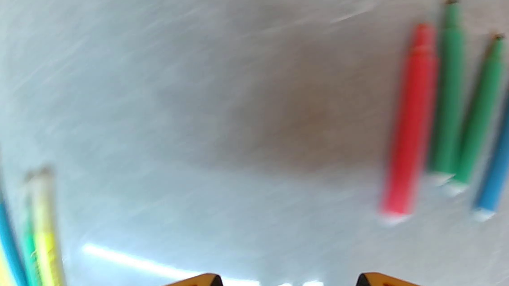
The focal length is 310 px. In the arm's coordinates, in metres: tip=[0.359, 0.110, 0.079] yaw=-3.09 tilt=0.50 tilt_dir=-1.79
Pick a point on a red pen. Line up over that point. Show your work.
Red pen: pixel (418, 93)
Spot straight below the gripper: (268, 218)
Offset right in the picture ≈ 0.084 m
Offset up in the picture ≈ 0.069 m
Picture right, in the arm's axes = (cos(yaw), sin(yaw)) = (cos(-3.09), sin(-3.09)) = (-0.999, -0.052)
Picture up, in the arm's axes = (-sin(yaw), cos(yaw)) = (0.052, -0.999)
Move = offset right * picture right + offset up * picture up = 0.084 * (-0.999, -0.052) + 0.069 * (0.052, -0.999) = (-0.080, -0.073) m
Target = tip + move = (0.359, 0.110) + (-0.080, -0.073) = (0.279, 0.037) m
Distance to move = sqrt((-0.080)^2 + (-0.073)^2) = 0.108 m
Lined up before moving (within 0.02 m)? 0.108 >= 0.02, so no
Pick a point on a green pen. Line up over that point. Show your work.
Green pen: pixel (487, 93)
Spot straight below the gripper: (268, 218)
Offset right in the picture ≈ 0.142 m
Offset up in the picture ≈ 0.072 m
Picture right, in the arm's axes = (cos(yaw), sin(yaw)) = (cos(-3.09), sin(-3.09)) = (-0.999, -0.052)
Picture up, in the arm's axes = (-sin(yaw), cos(yaw)) = (0.052, -0.999)
Move = offset right * picture right + offset up * picture up = 0.142 * (-0.999, -0.052) + 0.072 * (0.052, -0.999) = (-0.138, -0.079) m
Target = tip + move = (0.359, 0.110) + (-0.138, -0.079) = (0.221, 0.031) m
Distance to move = sqrt((-0.138)^2 + (-0.079)^2) = 0.159 m
Lined up before moving (within 0.02 m)? 0.159 >= 0.02, so no
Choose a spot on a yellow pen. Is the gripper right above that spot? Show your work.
Yellow pen: pixel (52, 275)
Spot straight below the gripper: (268, 218)
Offset right in the picture ≈ -0.159 m
Offset up in the picture ≈ -0.054 m
Picture right, in the arm's axes = (cos(yaw), sin(yaw)) = (cos(-3.09), sin(-3.09)) = (-0.999, -0.052)
Picture up, in the arm's axes = (-sin(yaw), cos(yaw)) = (0.052, -0.999)
Move = offset right * picture right + offset up * picture up = -0.159 * (-0.999, -0.052) + (-0.054) * (0.052, -0.999) = (0.156, 0.062) m
Target = tip + move = (0.359, 0.110) + (0.156, 0.062) = (0.515, 0.172) m
Distance to move = sqrt(0.156^2 + 0.062^2) = 0.168 m
Lined up (within 0.02 m)? 0.168 >= 0.02, so no
